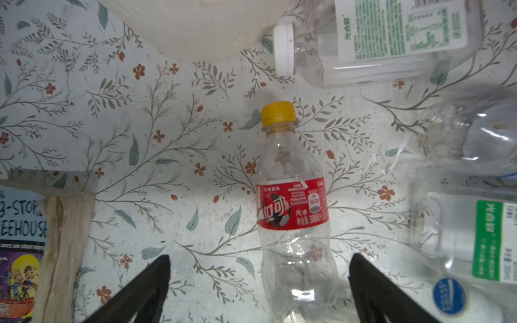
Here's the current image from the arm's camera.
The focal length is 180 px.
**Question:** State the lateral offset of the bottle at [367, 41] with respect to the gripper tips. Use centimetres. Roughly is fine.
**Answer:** From here, 9 centimeters right.

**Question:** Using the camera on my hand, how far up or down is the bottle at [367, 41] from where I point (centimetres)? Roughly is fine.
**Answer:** 10 centimeters up in the wrist view.

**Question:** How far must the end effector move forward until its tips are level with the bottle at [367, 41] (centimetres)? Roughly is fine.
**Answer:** 11 centimeters in the pointing direction.

